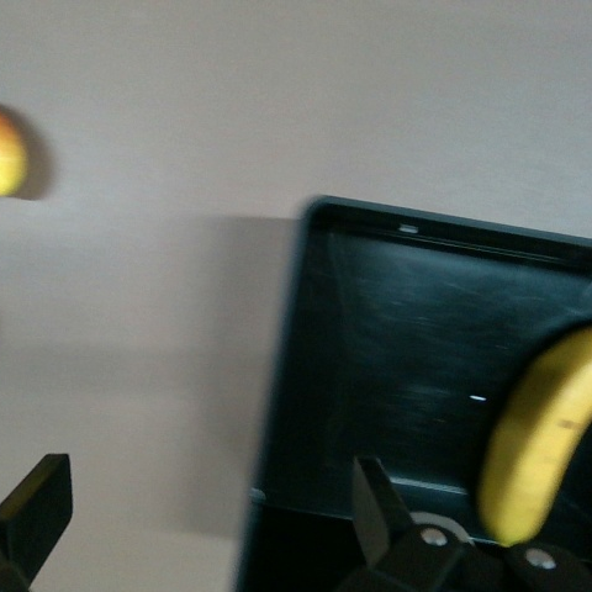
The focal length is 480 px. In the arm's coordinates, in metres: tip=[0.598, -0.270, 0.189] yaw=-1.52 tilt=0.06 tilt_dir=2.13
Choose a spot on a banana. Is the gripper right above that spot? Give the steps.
Banana: at (571, 381)
Going straight down, the gripper lands at: (242, 353)
Gap right in the picture: about 0.215 m
Gap up in the picture: about -0.011 m
Picture right, in the arm's axes = (cos(yaw), sin(yaw)) = (cos(-1.52), sin(-1.52)) = (0.051, -0.999)
Picture up, in the arm's axes = (-sin(yaw), cos(yaw)) = (0.999, 0.051)
Move = gap right * picture right + gap up * picture up = 0.215 * (0.051, -0.999) + (-0.011) * (0.999, 0.051) = (0.000, -0.215) m
New position = tip + move = (0.598, -0.270) + (0.000, -0.215) = (0.598, -0.485) m
Length of the move = sqrt(0.000^2 + (-0.215)^2) = 0.215 m
Lined up (within 0.02 m)? 0.215 >= 0.02, so no
